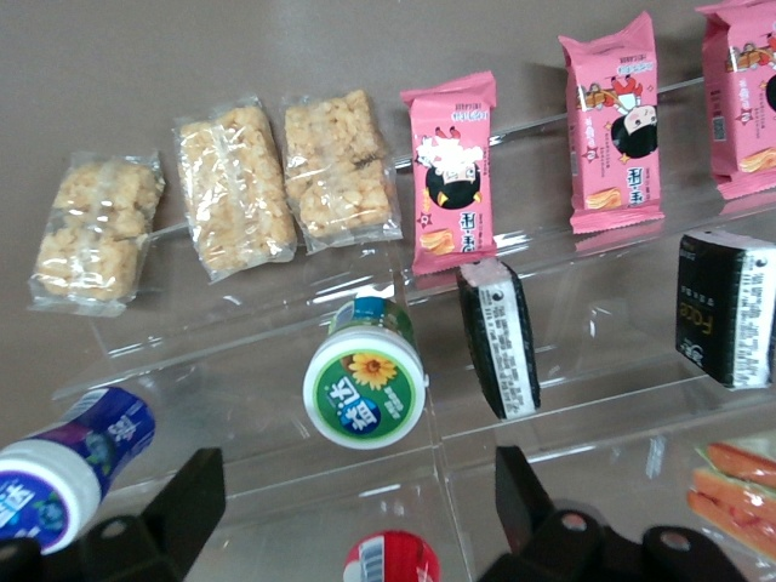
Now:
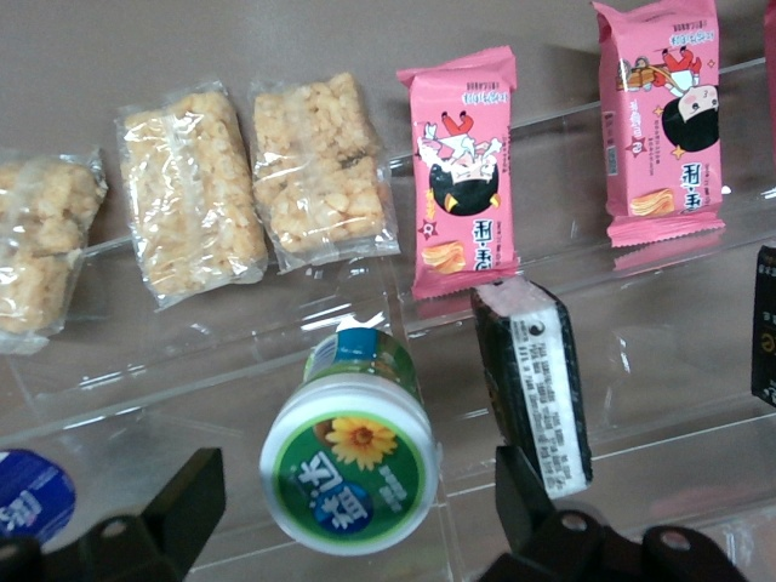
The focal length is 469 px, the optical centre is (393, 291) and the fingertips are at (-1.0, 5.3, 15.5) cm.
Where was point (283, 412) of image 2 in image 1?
[318, 352]
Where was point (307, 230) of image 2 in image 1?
[329, 220]
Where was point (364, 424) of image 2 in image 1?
[374, 358]
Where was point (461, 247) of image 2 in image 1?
[450, 234]
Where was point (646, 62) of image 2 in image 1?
[598, 87]
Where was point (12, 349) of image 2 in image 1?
[99, 313]
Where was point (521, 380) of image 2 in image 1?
[487, 332]
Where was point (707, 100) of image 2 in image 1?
[647, 117]
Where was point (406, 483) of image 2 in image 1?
[403, 399]
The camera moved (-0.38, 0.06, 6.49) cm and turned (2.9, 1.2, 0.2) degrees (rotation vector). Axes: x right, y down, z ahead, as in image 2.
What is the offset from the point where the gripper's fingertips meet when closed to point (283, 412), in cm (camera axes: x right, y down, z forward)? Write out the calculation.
Same point in image 1: (318, 352)
Lens distortion: small
Without the rotation = (318, 352) rotated by (-2.9, -1.2, -0.2) degrees = (308, 377)
Parallax in y = 377 − 412 = -35 px
Pixels from centre = 377 − 291 = 86 px
Depth = (focal length × move down − pixels from centre × move ahead) / parallax = (469 × 0.06 − 86 × 6.49) / (-35) = (28.14 − 558.14) / (-35) = -530 / (-35) = 15.1 cm
Right of the camera = (x − centre x) × depth / focal length = (283 − 393) × 15.1 / 469 = -3.5 cm
Down from the camera = (y − centre y) × depth / focal length = (412 − 291) × 15.1 / 469 = 3.9 cm
Offset = (right, down, depth) − fingertips = (-3.5, 3.9, 15.1) − (-1.0, 5.3, 15.5) = (-2.5, -1.4, -0.4) cm
Would closing now pinch that exact spot? maybe
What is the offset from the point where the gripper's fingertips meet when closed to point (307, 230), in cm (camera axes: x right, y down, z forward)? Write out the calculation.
Same point in image 1: (329, 220)
Lens distortion: small
Without the rotation = (329, 220) rotated by (-2.9, -1.2, -0.2) degrees = (319, 244)
Parallax in y = 244 − 230 = 14 px
Pixels from centre = 244 − 291 = -47 px
Depth = (focal length × move down − pixels from centre × move ahead) / parallax = (469 × 0.06 − (-47) × 6.49) / 14 = (28.14 − (-305.03)) / 14 = 333.17 / 14 = 23.8 cm
Right of the camera = (x − centre x) × depth / focal length = (307 − 393) × 23.8 / 469 = -4.4 cm
Down from the camera = (y − centre y) × depth / focal length = (230 − 291) × 23.8 / 469 = -3.1 cm
Offset = (right, down, depth) − fingertips = (-4.4, -3.1, 23.8) − (-1.0, 5.3, 15.5) = (-3.4, -8.4, 8.3) cm
Would closing now pinch that exact spot? no
